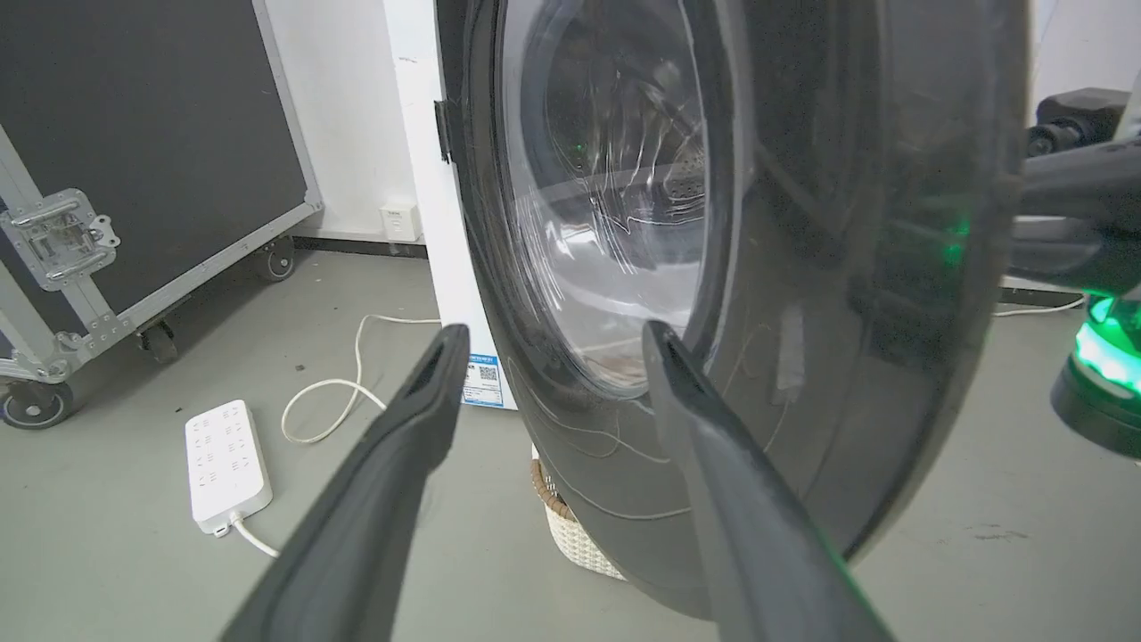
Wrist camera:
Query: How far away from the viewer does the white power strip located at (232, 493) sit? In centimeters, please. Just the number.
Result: 60.1
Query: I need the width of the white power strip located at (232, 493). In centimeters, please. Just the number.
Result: 10.4
